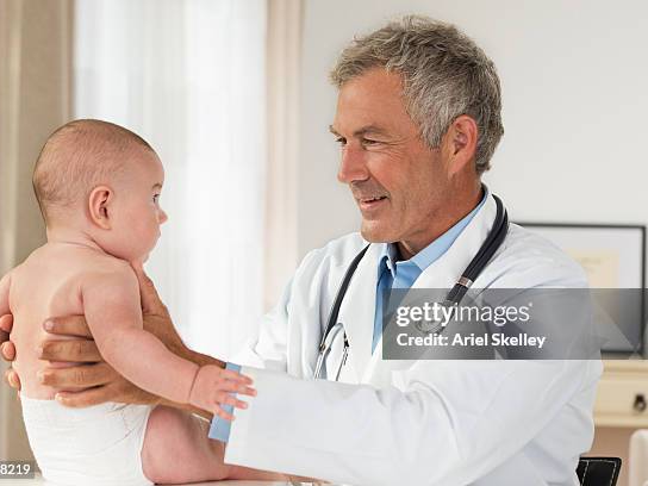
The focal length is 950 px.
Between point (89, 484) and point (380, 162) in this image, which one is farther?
point (380, 162)

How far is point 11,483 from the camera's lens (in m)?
1.20

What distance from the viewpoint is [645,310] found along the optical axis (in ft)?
14.3

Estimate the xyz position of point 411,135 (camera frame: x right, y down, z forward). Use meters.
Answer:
(0.15, -0.18, 1.62)

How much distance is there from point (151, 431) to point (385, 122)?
0.64 m

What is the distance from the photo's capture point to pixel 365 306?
1639 millimetres

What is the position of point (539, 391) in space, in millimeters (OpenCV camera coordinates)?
(294, 203, 1306)

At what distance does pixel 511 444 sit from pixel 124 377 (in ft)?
1.73

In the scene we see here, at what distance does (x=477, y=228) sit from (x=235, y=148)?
2.23m

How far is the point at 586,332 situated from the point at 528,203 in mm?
2759

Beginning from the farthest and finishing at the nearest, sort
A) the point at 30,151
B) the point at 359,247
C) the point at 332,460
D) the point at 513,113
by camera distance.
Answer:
the point at 513,113
the point at 30,151
the point at 359,247
the point at 332,460

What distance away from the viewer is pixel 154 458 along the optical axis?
1300 mm

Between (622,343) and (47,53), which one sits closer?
(47,53)

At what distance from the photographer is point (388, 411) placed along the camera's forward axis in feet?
3.94

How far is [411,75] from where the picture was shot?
1.58 metres

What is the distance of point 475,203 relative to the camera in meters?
1.71

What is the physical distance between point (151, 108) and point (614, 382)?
6.86 ft

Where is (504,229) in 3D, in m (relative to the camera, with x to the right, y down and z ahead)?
(0.29, -0.02, 1.56)

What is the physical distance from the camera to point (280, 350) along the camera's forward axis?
1.81 m

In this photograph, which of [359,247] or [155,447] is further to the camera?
[359,247]

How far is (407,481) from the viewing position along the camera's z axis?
1.22 m

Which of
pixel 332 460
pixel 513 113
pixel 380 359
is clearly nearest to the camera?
pixel 332 460

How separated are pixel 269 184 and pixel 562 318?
2.54m
